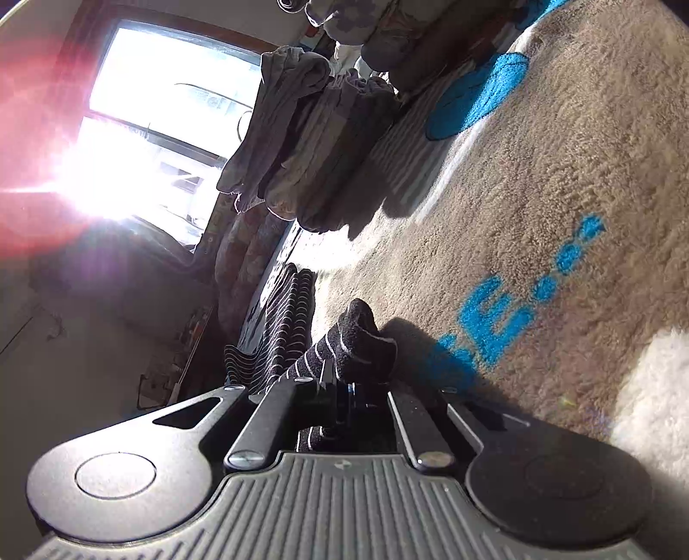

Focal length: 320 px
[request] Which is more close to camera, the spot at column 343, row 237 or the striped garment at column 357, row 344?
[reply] the striped garment at column 357, row 344
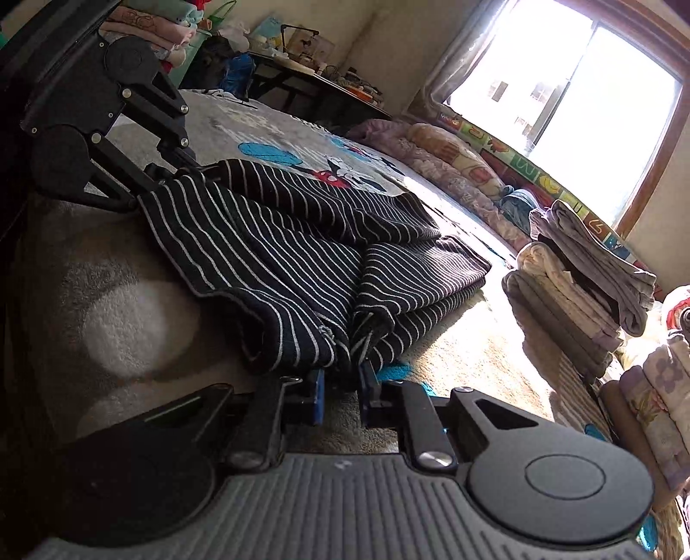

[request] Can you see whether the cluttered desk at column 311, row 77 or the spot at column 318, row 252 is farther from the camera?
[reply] the cluttered desk at column 311, row 77
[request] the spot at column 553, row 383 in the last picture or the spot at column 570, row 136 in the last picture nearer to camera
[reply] the spot at column 553, row 383 in the last picture
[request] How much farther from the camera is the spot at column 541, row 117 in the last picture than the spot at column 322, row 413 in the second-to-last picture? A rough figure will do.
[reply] 53 inches
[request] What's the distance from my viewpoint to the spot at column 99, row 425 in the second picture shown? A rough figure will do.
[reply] approximately 4 inches
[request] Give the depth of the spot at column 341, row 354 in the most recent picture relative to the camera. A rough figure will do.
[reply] approximately 6 inches
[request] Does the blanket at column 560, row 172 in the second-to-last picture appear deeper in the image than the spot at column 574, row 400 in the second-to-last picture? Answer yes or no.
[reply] yes
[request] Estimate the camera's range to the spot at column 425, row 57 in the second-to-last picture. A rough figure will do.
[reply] approximately 11 inches
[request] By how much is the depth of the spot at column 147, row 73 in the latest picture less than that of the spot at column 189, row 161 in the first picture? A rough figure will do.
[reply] 62 inches
